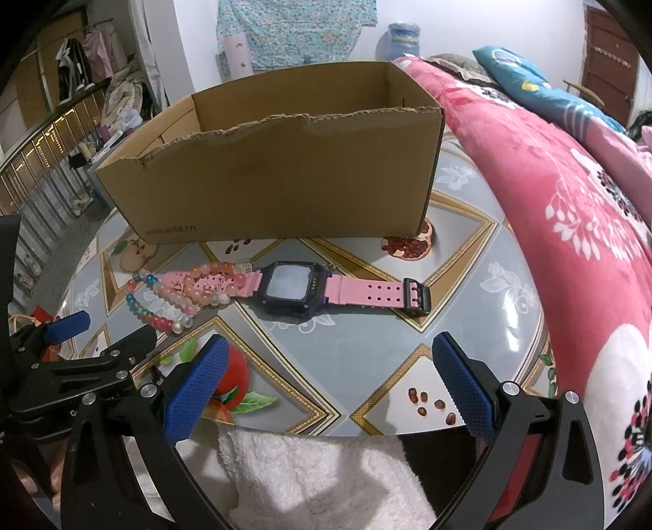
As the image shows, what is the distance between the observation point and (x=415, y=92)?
158mm

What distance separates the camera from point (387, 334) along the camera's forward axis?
0.159 metres

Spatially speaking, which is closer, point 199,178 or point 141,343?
point 141,343

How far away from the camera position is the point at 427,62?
1.974ft

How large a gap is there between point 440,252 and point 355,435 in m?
0.151

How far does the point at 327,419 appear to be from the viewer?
0.431 ft

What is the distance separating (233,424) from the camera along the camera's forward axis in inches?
5.15

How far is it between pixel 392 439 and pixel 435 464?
0.037 meters

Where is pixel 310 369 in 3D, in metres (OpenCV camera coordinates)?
(-0.015, 0.065, 0.149)

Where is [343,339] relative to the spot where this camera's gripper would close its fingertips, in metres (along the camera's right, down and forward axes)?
(0.005, 0.010, 0.030)

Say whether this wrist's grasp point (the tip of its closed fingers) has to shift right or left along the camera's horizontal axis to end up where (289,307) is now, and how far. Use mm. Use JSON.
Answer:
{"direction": "left", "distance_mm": 31}

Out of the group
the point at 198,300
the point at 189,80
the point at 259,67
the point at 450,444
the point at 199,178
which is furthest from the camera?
the point at 259,67

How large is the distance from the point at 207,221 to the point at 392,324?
175 mm

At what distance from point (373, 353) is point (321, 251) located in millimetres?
92

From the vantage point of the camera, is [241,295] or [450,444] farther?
[241,295]

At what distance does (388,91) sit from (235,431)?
1.324 feet

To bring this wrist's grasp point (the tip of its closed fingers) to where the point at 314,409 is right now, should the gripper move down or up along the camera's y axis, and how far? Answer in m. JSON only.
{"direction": "down", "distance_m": 0.050}

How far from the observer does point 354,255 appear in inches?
7.86

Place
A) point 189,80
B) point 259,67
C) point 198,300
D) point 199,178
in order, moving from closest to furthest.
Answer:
1. point 199,178
2. point 198,300
3. point 189,80
4. point 259,67

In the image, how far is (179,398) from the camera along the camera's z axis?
0.203ft

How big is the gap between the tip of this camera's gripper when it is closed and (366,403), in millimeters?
49

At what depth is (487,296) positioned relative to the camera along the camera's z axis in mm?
162

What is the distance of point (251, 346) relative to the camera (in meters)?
0.160

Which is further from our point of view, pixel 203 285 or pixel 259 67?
pixel 259 67

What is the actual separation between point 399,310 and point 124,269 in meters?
0.294

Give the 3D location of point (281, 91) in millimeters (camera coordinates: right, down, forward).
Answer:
(-76, -259, 294)

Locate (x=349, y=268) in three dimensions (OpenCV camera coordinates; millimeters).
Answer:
(13, 0, 193)
